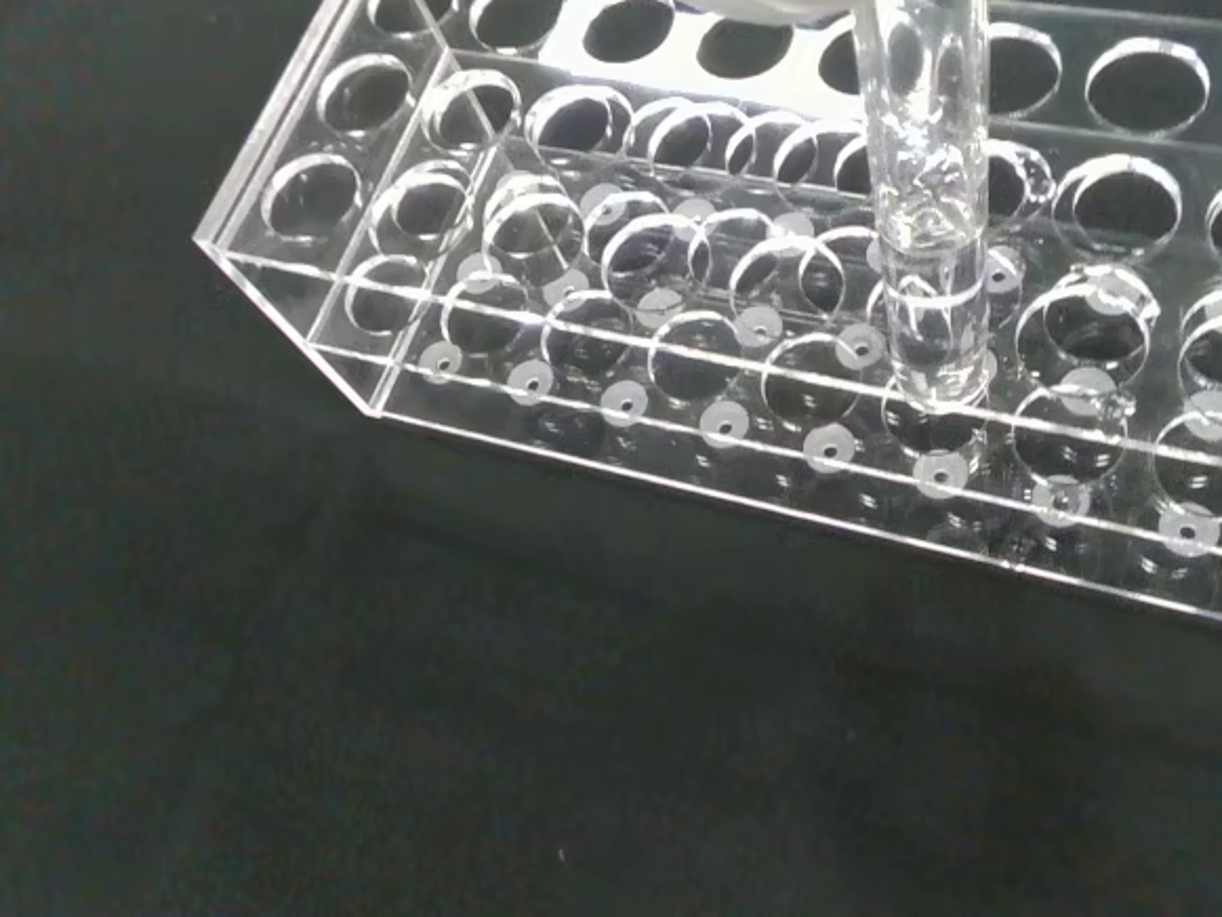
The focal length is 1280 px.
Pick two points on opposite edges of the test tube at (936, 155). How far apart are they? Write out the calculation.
Physical size ≈ 1.5 cm
Endpoints: (872, 156), (986, 155)
Apparent size = √((986 − 872)² + (156 − 155)²) = 114 px
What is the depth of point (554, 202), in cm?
26.5
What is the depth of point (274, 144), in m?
0.245
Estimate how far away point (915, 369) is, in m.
0.220
